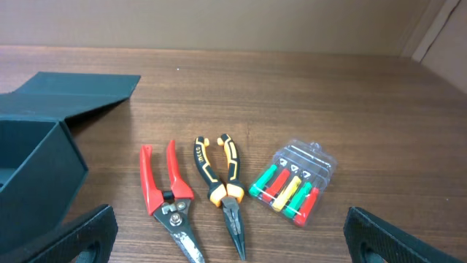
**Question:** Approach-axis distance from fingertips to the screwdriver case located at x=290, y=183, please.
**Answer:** 159 millimeters.

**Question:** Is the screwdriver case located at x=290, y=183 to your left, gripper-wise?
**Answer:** No.

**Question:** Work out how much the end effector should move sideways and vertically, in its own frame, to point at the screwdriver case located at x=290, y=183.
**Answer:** 70 millimeters right / 103 millimeters down.

